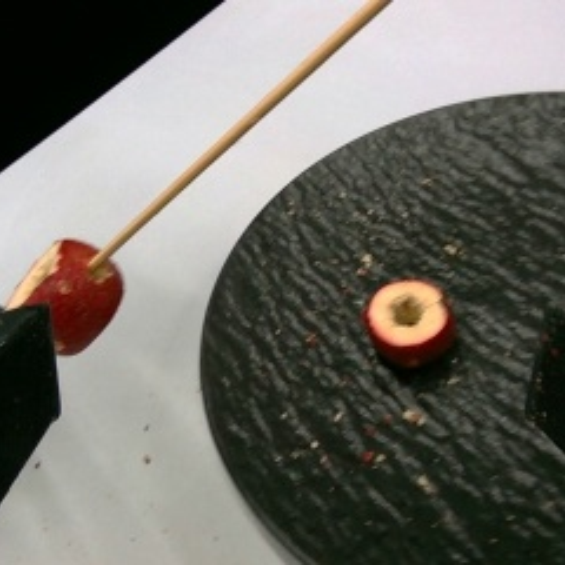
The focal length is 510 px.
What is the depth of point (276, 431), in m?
0.173
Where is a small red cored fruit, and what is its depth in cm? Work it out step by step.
Position in the image: (81, 293)
Opposite edges: (35, 264), (105, 324)
Size in the image = √((105 − 35)² + (324 − 264)²) = 92 px
Actual size ≈ 2.5 cm
Depth = focal length × actual size ÷ size in the image = 510 × 2.5 ÷ 92 = 13.9 cm
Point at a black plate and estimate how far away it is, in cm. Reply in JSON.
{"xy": [552, 196], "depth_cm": 19.3}
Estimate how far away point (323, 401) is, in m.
0.179
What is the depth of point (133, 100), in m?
0.430
